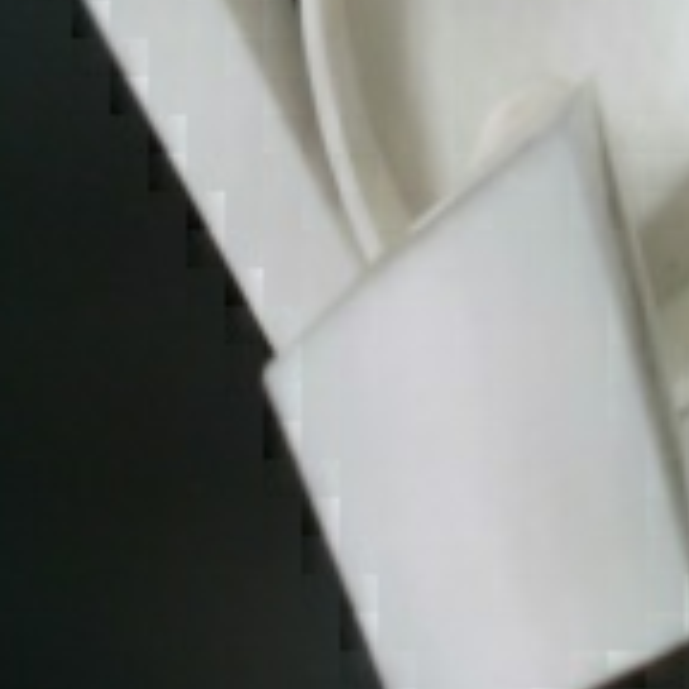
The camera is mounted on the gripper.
Operator: Depth reading at point 16,241? Reply in plain English.
Robot: Looks like 19.0 centimeters.
Operator: Depth reading at point 227,543? Reply in plain English.
Robot: I'd estimate 20.3 centimeters.
Operator: From the camera, how far is point 107,485? Reply in plain English.
Robot: Looks like 20.4 centimeters.
Operator: How far is point 633,35 from me, looking through this camera? Reply in plain English.
Robot: Around 14.2 centimeters.
Operator: Could you tell me how far apart point 633,35 and point 78,629 really are? Reply in plain English.
Robot: The distance is about 17.0 centimeters.
